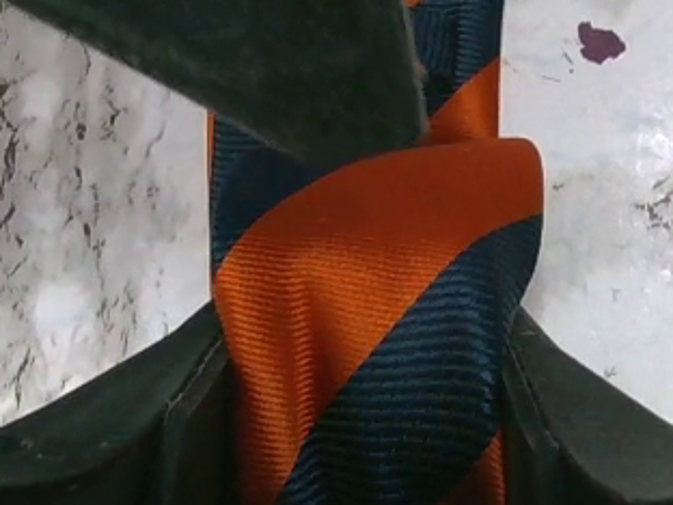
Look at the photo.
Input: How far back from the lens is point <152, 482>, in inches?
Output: 3.1 inches
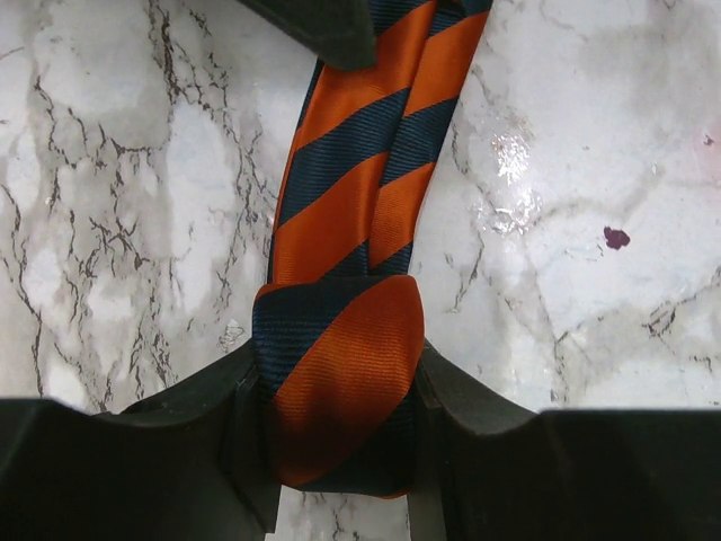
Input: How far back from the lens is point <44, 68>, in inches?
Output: 6.4 inches
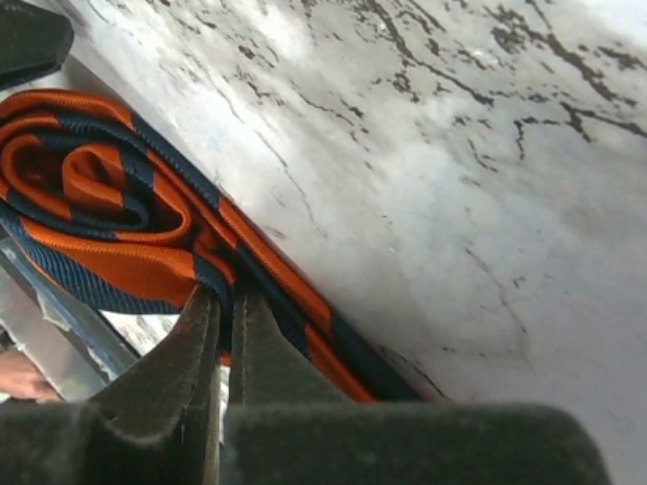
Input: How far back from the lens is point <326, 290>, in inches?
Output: 5.1 inches
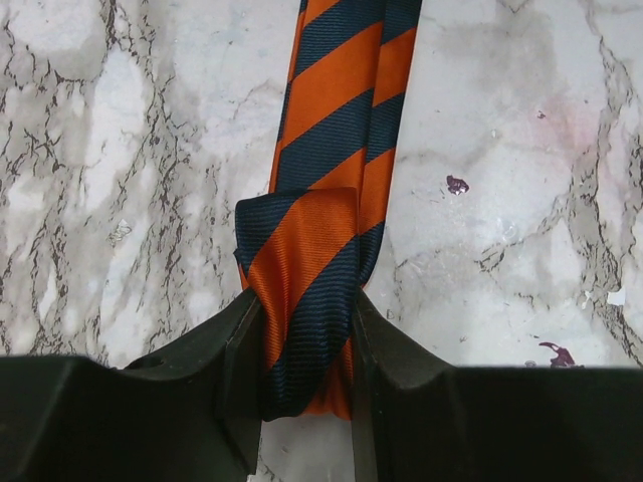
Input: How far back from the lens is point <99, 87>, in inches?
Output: 6.9 inches
